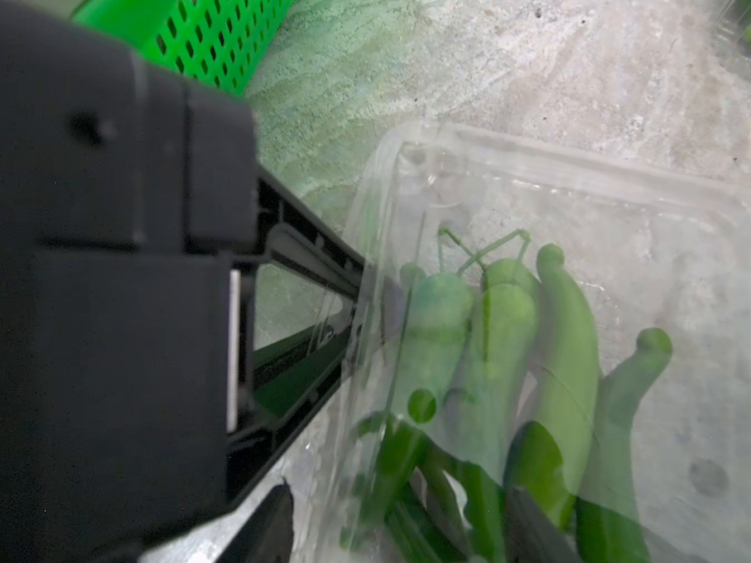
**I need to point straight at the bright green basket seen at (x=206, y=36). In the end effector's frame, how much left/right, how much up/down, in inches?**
3.1 inches to the left, 4.2 inches up

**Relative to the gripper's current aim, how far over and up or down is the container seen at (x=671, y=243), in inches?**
5.2 inches to the right, 0.9 inches up

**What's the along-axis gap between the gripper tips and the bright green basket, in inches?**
4.4 inches

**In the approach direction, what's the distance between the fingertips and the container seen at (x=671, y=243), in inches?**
4.6 inches

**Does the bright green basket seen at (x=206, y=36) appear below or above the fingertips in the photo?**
above

